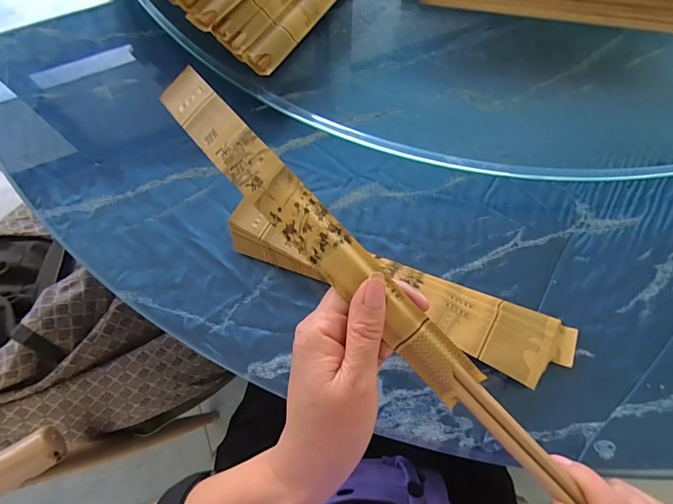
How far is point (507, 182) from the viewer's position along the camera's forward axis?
0.348 meters

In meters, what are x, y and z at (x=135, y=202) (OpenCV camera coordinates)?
(-0.179, -0.044, 0.346)

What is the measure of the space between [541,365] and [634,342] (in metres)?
0.085

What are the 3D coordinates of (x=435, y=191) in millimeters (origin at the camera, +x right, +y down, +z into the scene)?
(89, -54, 348)

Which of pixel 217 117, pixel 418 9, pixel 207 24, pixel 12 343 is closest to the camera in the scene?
pixel 217 117

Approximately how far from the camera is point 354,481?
389mm

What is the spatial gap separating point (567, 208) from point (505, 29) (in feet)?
0.566

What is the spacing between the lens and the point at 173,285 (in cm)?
32.0

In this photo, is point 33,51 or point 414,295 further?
point 33,51

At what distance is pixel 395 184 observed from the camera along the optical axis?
35.1 centimetres

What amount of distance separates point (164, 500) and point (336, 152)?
29.5 centimetres

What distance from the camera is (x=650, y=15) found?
0.355m

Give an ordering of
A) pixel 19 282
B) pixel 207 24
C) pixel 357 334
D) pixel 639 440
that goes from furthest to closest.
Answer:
pixel 19 282 → pixel 207 24 → pixel 639 440 → pixel 357 334

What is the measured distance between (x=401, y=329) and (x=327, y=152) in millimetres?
203

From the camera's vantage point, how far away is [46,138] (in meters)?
0.351

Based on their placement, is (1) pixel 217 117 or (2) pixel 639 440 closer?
(1) pixel 217 117

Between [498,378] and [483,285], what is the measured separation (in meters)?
0.073

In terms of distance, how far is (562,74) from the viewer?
38.4 cm

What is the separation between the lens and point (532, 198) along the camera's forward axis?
0.344m

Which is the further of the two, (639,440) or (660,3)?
(660,3)

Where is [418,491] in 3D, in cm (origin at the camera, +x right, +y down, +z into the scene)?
(7.7, 22.6, 36.7)

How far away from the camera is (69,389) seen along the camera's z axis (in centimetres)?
48.0

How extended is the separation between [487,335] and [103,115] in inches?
15.52
